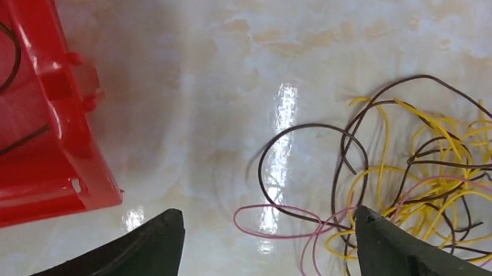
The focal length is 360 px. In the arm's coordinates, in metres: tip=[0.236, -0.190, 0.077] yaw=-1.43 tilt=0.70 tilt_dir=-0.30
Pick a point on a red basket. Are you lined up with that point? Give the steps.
Red basket: at (16, 143)
Spot straight below the gripper: (230, 178)
Gap right in the picture ≈ -0.104 m
Gap up in the picture ≈ 0.028 m
Picture right, in the arm's axes = (cos(yaw), sin(yaw)) = (cos(-1.43), sin(-1.43)) = (0.140, -0.990)
Picture up, in the arm's axes = (-sin(yaw), cos(yaw)) = (0.990, 0.140)
Move = gap right · picture right + gap up · picture up = -0.104 · (0.140, -0.990) + 0.028 · (0.990, 0.140) = (0.013, 0.107) m
Goal = tip + move = (0.236, -0.190) + (0.013, 0.107) = (0.249, -0.083) m
Length of the move = √(0.013² + 0.107²) = 0.108 m
Lined up (within 0.02 m)? 0.108 ≥ 0.02, so no
